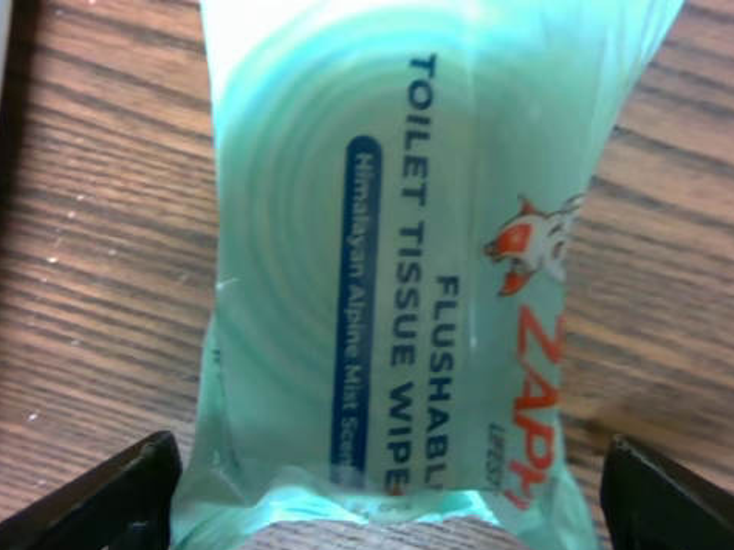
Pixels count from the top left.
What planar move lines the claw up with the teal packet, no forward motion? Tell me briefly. Just 0.004 metres right and 0.063 metres up.
